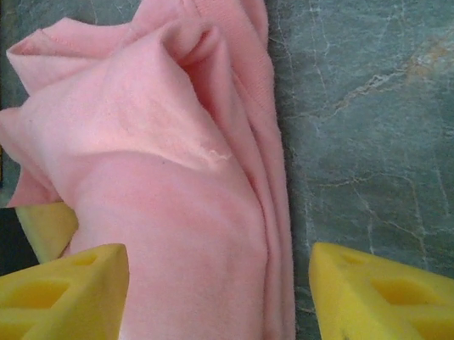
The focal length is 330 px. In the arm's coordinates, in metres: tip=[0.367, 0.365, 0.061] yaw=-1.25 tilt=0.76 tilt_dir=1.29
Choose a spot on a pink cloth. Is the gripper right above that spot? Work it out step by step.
Pink cloth: at (144, 125)
Where the gripper would land: (240, 246)
Error right in the picture: about -0.028 m
Error up in the picture: about 0.038 m
Picture right, in the arm's axes = (cos(yaw), sin(yaw)) = (cos(-1.25), sin(-1.25)) = (0.315, -0.949)
Picture up, in the arm's axes = (-sin(yaw), cos(yaw)) = (0.949, 0.315)
Move = error right * picture right + error up * picture up = -0.028 * (0.315, -0.949) + 0.038 * (0.949, 0.315) = (0.027, 0.039) m
New position = tip + move = (0.367, 0.365) + (0.027, 0.039) = (0.394, 0.404) m
Length of the move = sqrt(0.027^2 + 0.039^2) = 0.047 m
Lined up (within 0.02 m)? 0.047 >= 0.02, so no
